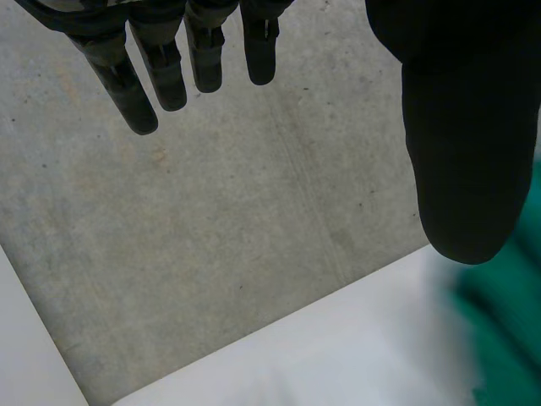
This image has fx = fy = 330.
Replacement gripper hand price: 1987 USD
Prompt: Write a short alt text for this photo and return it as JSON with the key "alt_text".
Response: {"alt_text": "Black robot fingers above a grey speckled floor, with white surfaces and a blurry green item at the edges"}

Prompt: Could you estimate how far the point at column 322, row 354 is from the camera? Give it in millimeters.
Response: 537 millimeters.

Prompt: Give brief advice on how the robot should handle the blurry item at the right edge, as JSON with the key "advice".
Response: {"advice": "Get a clearer view of it first, then close the fingers slowly and grip gently until its firmness is known."}

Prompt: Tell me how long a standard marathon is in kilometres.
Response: A standard marathon is 42.195 kilometres long.

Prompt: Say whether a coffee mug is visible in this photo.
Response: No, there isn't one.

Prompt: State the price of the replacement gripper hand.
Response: The replacement gripper hand costs 1987 USD.

